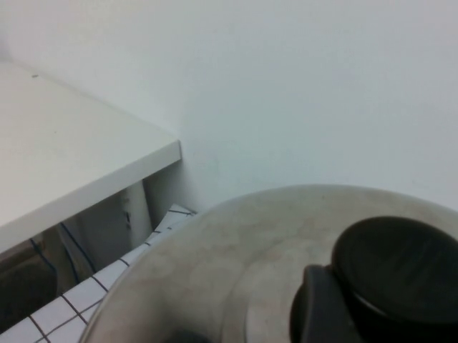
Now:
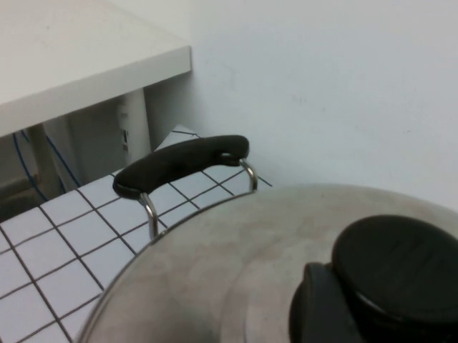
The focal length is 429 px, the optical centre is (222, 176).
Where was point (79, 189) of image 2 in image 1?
[94, 276]
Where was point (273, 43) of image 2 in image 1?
[247, 143]
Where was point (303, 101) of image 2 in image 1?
[276, 187]
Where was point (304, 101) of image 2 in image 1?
[277, 187]
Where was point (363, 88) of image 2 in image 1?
[320, 180]
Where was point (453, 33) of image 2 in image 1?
[379, 145]
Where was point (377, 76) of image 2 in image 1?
[330, 172]
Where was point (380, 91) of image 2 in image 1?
[334, 183]
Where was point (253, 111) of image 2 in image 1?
[237, 193]
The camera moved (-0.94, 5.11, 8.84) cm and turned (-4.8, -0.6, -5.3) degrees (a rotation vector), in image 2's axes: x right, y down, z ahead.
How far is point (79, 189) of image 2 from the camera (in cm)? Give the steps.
Match in image 1: (94, 276)
Lens distortion: small
With the camera's turn undone = (94, 276) rotated by (4.8, 0.6, 5.3) degrees = (94, 227)
Parallax in y = 227 − 189 = 38 px
Pixels from centre = 227 − 176 = 51 px
Depth = (focal length × move down − pixels from centre × move ahead) ÷ parallax = (429 × 5.11 − 51 × 8.84) ÷ 38 = (2192.19 − 450.84) ÷ 38 = 1741.35 ÷ 38 = 45.8 cm
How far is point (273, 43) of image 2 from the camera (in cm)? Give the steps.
Match in image 1: (247, 143)
Lens distortion: small
With the camera's turn undone = (247, 143) rotated by (4.8, 0.6, 5.3) degrees = (256, 109)
Parallax in y = 109 − 43 = 66 px
Pixels from centre = 109 − 176 = -67 px
Depth = (focal length × move down − pixels from centre × move ahead) ÷ parallax = (429 × 5.11 − (-67) × 8.84) ÷ 66 = (2192.19 − (-592.28)) ÷ 66 = 2784.47 ÷ 66 = 42.2 cm
